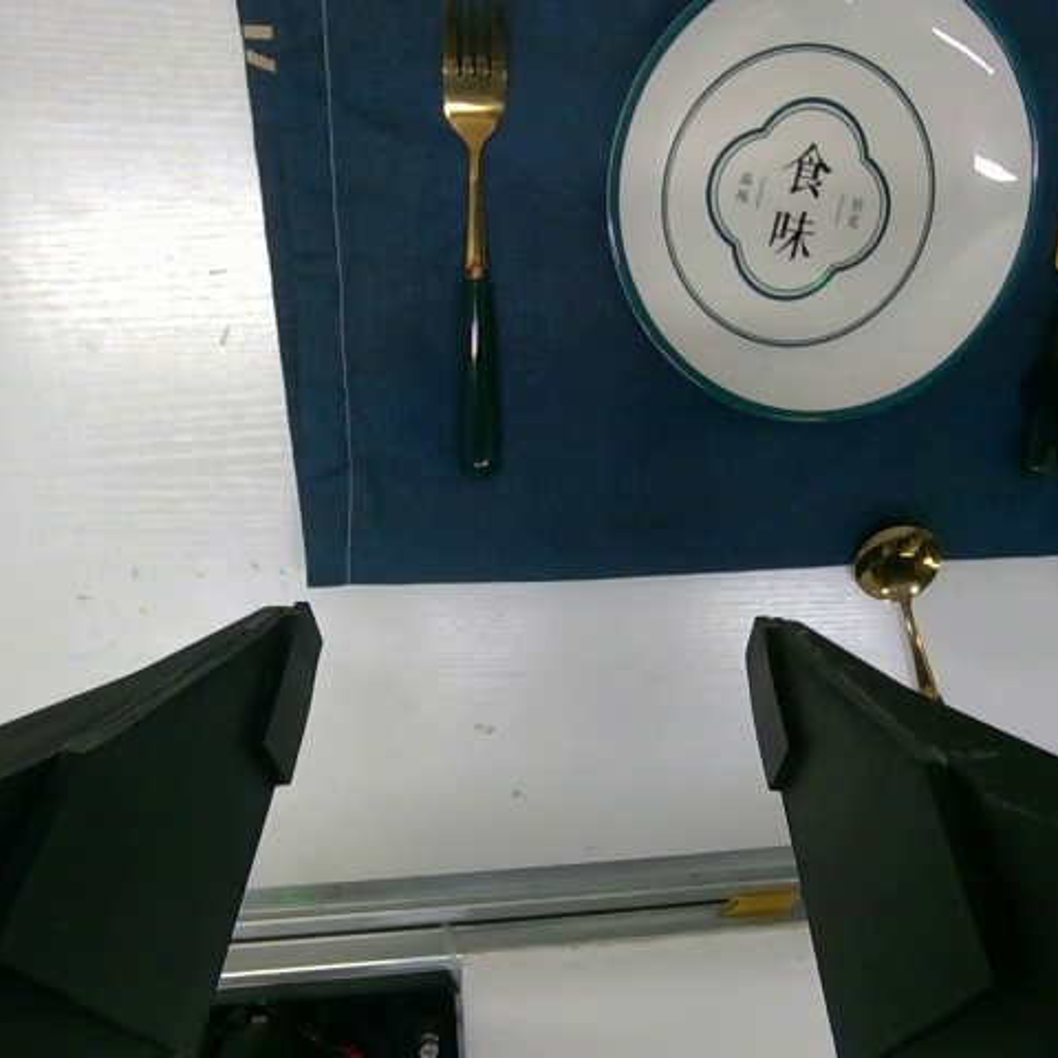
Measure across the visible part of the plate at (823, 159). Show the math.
True size ≈ 17.9 cm
Opposite edges: (609, 209), (1030, 209)
Size in the image = 1030 - 609 = 421 px
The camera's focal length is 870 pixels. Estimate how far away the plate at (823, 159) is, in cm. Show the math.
Distance = focal length · true size / size in the image = 870 · 17.9 / 421 = 37.0 cm
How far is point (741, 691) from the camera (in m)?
0.429
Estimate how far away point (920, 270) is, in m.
0.369
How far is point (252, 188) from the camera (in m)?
0.337
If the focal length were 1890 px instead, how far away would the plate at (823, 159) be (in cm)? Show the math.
Distance = focal length · true size / size in the image = 1890 · 17.9 / 421 = 80.4 cm
